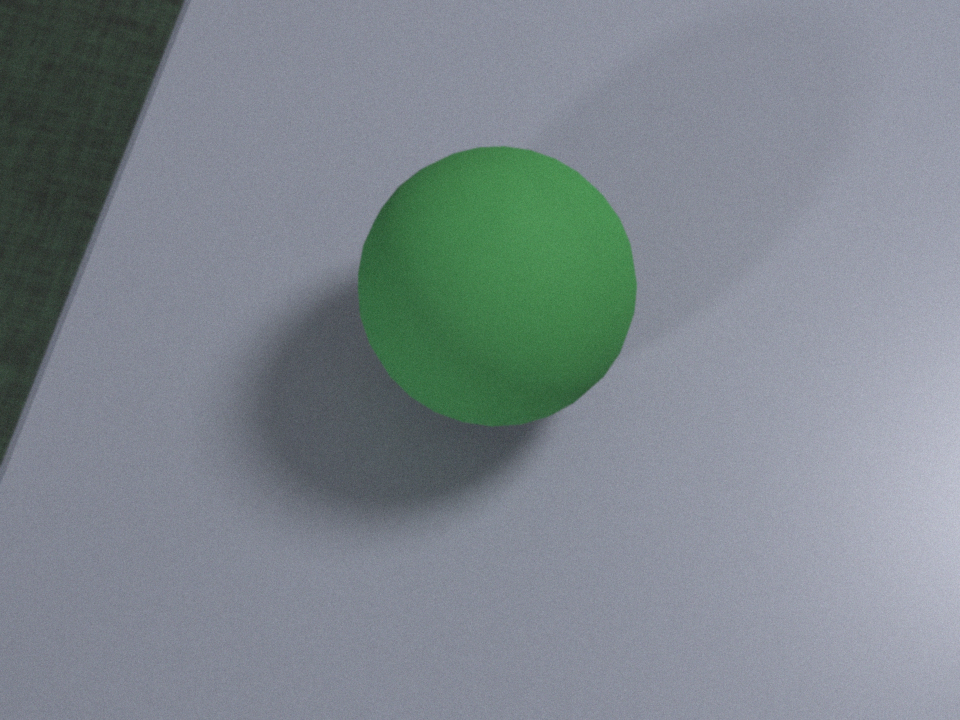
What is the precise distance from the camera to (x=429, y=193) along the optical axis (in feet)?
1.10

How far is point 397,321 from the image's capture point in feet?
1.10

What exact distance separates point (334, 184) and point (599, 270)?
0.09m

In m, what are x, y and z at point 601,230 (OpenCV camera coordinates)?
(0.024, -0.025, 0.337)

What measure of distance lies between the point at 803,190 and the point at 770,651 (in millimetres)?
111

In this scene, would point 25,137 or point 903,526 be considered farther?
point 25,137

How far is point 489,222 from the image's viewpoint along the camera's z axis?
32.8 centimetres

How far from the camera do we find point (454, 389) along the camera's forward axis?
1.105 ft

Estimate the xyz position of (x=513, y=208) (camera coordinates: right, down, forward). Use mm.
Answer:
(6, -29, 329)

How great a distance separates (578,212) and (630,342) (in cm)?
5.6

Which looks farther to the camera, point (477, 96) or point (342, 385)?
point (477, 96)

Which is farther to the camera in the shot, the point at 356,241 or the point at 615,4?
the point at 615,4

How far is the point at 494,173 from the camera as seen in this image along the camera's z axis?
0.34 meters

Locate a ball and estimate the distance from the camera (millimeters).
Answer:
(497, 286), 325 millimeters

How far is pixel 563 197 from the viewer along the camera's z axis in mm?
334

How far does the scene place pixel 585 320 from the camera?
1.090 feet

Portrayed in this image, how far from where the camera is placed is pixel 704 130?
16.05 inches

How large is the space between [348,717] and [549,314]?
0.09m
